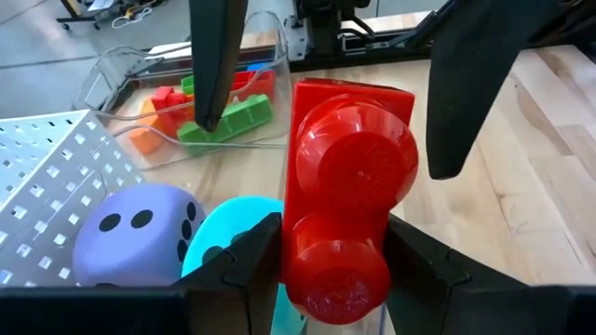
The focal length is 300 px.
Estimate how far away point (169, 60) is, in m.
0.578
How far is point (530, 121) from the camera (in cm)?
34.4
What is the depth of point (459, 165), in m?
0.090
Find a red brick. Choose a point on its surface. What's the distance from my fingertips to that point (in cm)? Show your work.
Where the fingertips would meet: pixel (328, 223), depth ≈ 11.0 cm
Red brick: pixel (346, 190), depth ≈ 7.1 cm
Forward = object depth - fingertip depth = 7.1 - 11.0 = -3.9 cm
Right of the fingertips ≈ 0.1 cm
Down from the fingertips ≈ -1.4 cm
Total distance = sqrt(forward^2 + right^2 + down^2) = sqrt((-3.9)^2 + 0.1^2 + (-1.4)^2) = 4.1 cm
